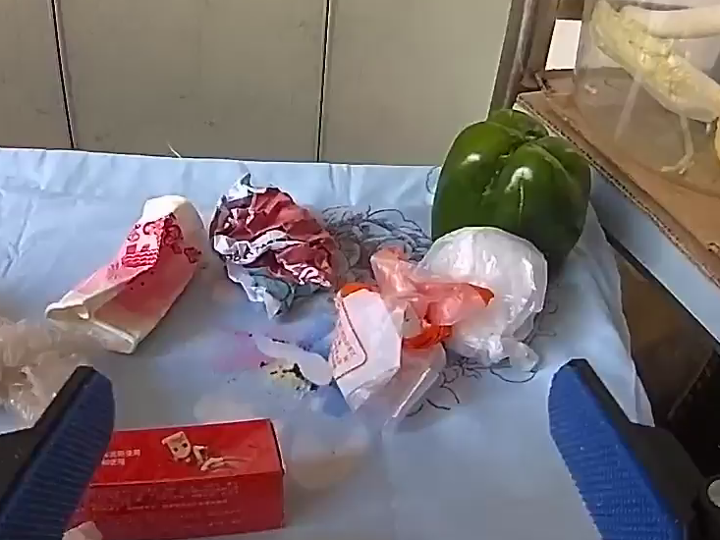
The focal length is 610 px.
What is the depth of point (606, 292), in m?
0.32
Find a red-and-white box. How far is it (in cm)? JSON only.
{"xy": [184, 479], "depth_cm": 18.3}
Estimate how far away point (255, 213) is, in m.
0.30
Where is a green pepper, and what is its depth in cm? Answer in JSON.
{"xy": [517, 178], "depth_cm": 28.3}
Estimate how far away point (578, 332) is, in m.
0.29
